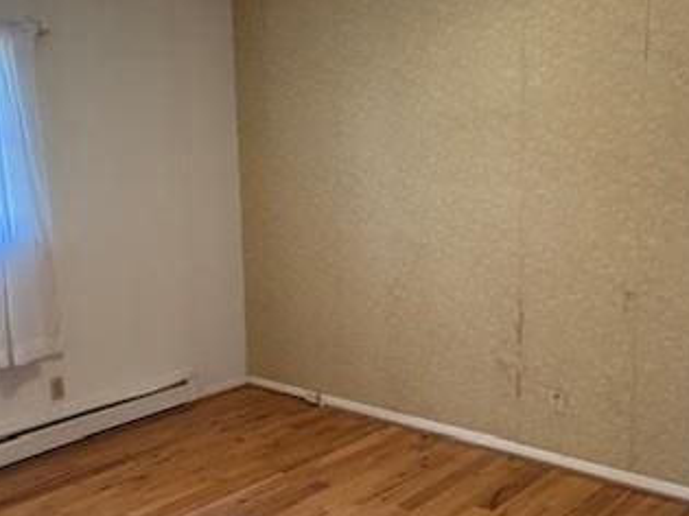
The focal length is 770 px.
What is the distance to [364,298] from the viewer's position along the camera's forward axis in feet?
13.8

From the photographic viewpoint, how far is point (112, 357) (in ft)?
13.5

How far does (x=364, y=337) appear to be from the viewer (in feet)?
13.9

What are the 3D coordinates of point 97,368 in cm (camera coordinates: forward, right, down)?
(403, -132, 59)

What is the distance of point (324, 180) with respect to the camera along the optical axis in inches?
168

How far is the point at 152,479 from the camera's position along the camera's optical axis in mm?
3447

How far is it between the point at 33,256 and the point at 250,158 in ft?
4.90

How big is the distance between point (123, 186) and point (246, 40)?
116cm

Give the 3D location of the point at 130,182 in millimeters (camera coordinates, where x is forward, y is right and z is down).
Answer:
(4101, -1160, -408)

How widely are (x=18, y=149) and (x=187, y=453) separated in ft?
5.44

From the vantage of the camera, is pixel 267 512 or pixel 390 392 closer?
pixel 267 512

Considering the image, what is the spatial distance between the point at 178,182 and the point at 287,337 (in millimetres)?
1126

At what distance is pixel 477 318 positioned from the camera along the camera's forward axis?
376 cm

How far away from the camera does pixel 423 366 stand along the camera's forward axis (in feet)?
13.1

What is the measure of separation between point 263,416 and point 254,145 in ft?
5.20

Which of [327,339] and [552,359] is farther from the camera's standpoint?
[327,339]

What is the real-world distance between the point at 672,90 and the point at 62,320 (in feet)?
9.69

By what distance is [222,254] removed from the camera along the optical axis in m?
4.66

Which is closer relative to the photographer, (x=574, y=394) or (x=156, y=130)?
(x=574, y=394)

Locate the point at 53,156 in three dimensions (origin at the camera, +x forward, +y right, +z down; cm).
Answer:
(375, -145, -51)

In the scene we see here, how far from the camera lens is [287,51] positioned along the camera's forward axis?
4.31 m
